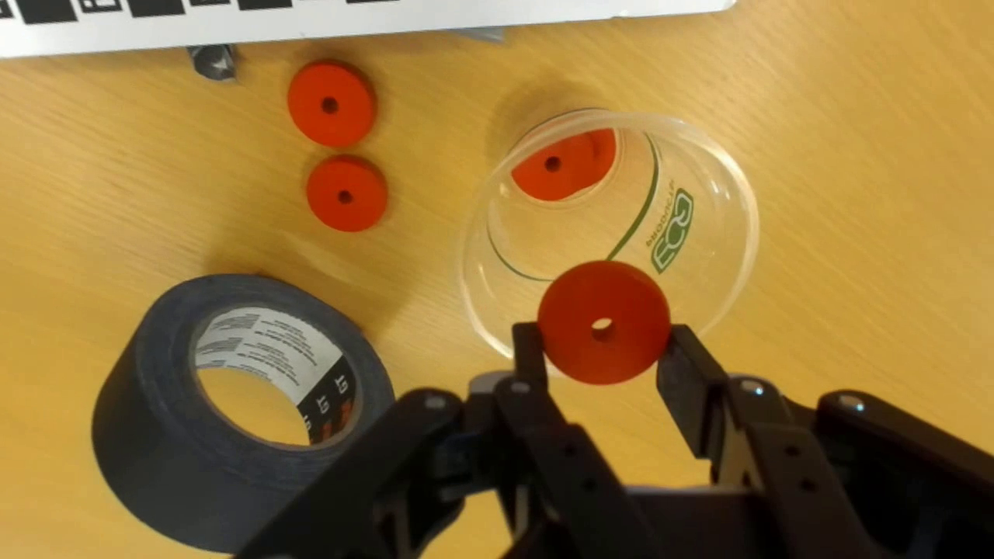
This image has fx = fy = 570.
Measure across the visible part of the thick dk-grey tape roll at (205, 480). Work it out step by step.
Physical size ≈ 12.3 cm
Edge pixels: (120, 500), (324, 304)
Size in the image = √((324 − 120)² + (500 − 304)²) = 283 px
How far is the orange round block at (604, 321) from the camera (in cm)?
17.1
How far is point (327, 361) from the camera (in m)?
0.296
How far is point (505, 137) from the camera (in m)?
0.266
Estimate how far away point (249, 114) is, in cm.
25.4
